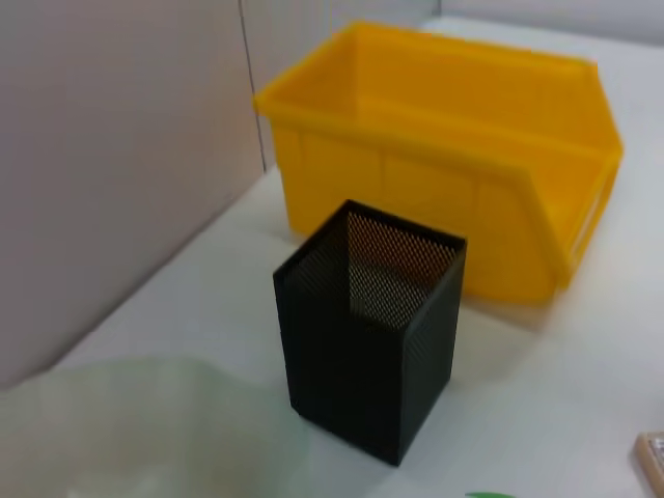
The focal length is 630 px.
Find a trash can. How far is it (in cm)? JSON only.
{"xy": [445, 155], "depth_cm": 36.3}
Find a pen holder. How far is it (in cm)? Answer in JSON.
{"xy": [368, 341], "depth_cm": 28.8}
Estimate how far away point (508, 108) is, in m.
0.463
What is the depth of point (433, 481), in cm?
33.6
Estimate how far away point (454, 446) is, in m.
0.351
